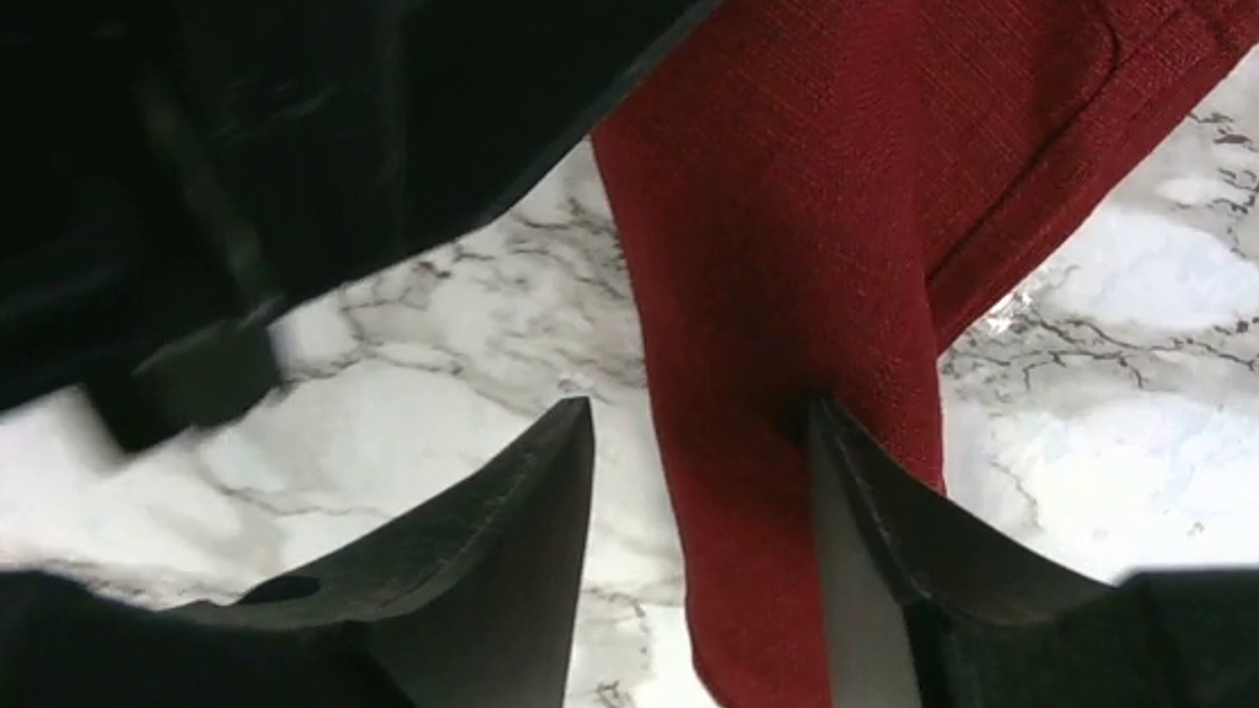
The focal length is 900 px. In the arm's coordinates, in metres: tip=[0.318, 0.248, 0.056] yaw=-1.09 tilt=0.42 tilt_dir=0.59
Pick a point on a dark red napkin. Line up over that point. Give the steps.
Dark red napkin: pixel (889, 128)
Where the gripper would land: (702, 393)
Offset right in the image ~ 0.030 m
Offset up in the image ~ 0.045 m
Image right, in the arm's axes = (cos(yaw), sin(yaw)) = (cos(-1.09), sin(-1.09)) = (0.462, -0.887)
Image up, in the arm's axes = (-sin(yaw), cos(yaw)) = (0.887, 0.462)
Move = offset right * image right + offset up * image up = 0.030 * (0.462, -0.887) + 0.045 * (0.887, 0.462) = (0.054, -0.006) m
Goal = tip + move = (0.318, 0.248) + (0.054, -0.006) = (0.372, 0.242) m
Distance to move = sqrt(0.054**2 + (-0.006)**2) = 0.054 m
Already lined up (within 0.02 m)? 0.054 >= 0.02, so no
